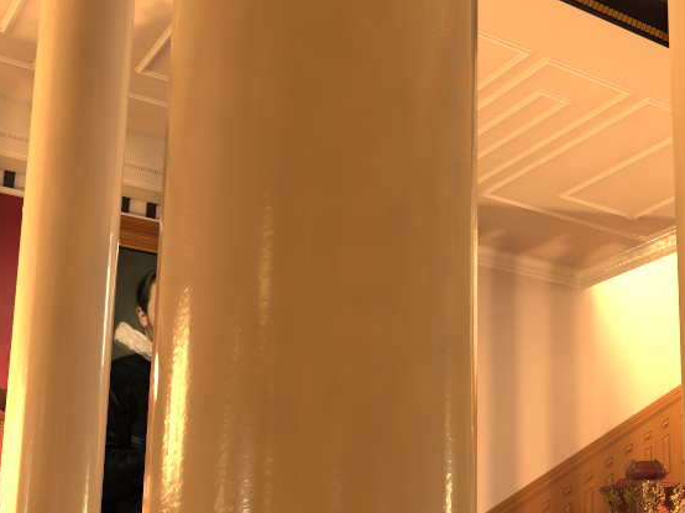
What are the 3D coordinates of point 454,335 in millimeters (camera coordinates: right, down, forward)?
(117, 81, 1127)

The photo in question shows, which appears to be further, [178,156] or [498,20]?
[498,20]

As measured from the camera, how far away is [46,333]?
422cm

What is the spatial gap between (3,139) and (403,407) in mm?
8618

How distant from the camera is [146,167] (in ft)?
31.8

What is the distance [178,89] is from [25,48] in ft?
25.3

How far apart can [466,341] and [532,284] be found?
36.8 ft

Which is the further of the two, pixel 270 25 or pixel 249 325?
pixel 270 25

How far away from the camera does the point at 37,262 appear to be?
4324 millimetres

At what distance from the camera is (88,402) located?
13.8 ft

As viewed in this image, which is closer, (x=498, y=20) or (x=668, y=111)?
(x=498, y=20)

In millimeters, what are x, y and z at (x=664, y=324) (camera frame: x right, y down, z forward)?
(4006, 797, 13056)

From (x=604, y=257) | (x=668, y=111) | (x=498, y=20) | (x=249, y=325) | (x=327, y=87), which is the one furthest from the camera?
(x=604, y=257)

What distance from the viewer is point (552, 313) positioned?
40.1ft

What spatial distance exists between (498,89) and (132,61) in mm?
2723

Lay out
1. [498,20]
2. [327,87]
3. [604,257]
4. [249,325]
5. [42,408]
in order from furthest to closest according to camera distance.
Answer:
[604,257] > [498,20] > [42,408] > [327,87] > [249,325]

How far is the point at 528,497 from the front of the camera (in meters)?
11.3

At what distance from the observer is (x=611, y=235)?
11440 millimetres

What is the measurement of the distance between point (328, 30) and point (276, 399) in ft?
1.27

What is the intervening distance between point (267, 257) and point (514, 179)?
367 inches

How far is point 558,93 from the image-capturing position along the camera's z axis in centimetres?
866

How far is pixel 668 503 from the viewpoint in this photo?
23.3 feet

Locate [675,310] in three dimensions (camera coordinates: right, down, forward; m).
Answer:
(4.19, 0.63, 13.22)
